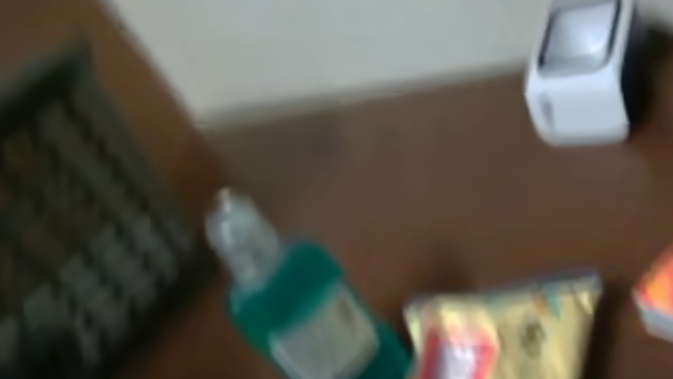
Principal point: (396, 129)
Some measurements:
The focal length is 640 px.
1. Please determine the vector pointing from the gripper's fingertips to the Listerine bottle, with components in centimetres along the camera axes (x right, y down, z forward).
(-5.5, 7.9, 29.2)
